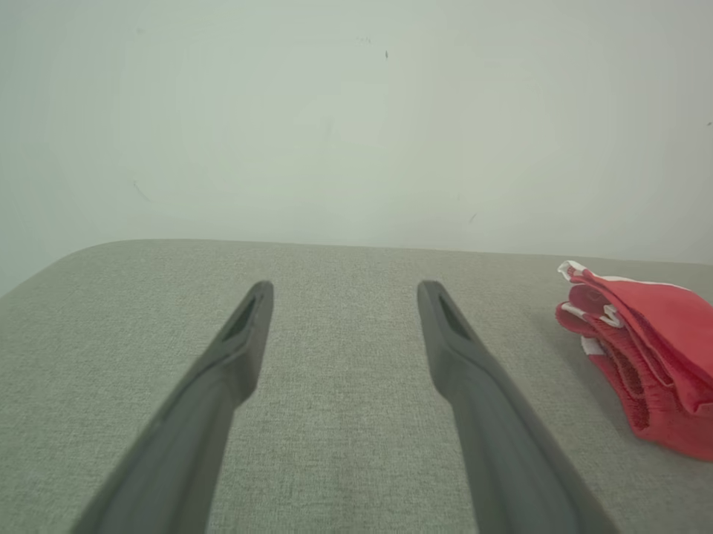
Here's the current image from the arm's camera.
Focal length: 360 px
**Depth reading at the cloth @ 347,285?**
0.370 meters

**Please tell me the depth of the surface at 10,496 as seen from the camera.**
0.169 meters

**Out of the surface at 344,407 and the surface at 630,45, which is closer in?**
the surface at 344,407

**From the camera, how far is the surface at 435,64?**
0.554 meters

**How far back from the lens is the surface at 413,400?**
0.243 meters

**Camera-to-surface at 340,170 range?**
0.611 meters

**In this picture, how far from the camera is the surface at 547,71?**
0.568 meters

